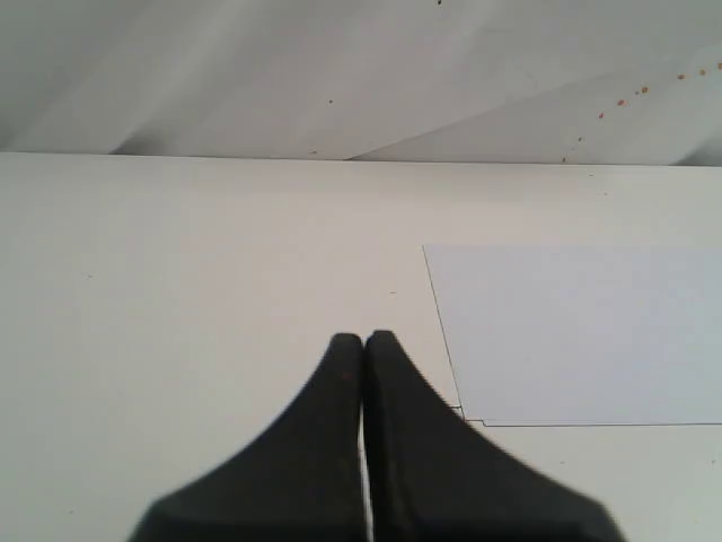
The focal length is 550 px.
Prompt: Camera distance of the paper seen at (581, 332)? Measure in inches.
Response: 17.3 inches

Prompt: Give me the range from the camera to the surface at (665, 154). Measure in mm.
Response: 745 millimeters

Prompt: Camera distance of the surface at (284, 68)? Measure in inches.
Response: 25.8 inches

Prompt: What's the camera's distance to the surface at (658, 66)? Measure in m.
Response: 0.671 meters

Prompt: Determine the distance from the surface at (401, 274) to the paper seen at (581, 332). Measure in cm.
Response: 15.4 centimeters

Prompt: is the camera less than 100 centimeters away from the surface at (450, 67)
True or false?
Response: True

